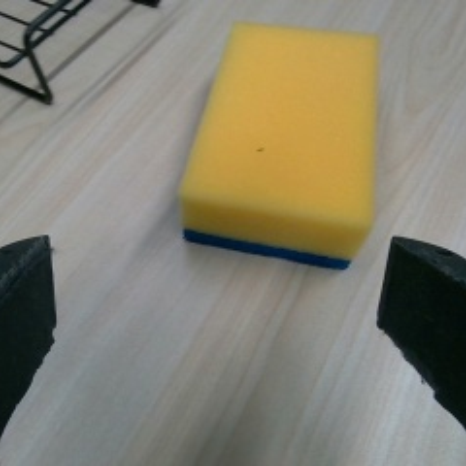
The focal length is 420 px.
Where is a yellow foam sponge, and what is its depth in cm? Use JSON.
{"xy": [284, 136], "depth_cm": 16.4}
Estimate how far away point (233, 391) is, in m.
0.150
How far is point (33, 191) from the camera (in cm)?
20.2
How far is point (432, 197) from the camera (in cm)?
18.6
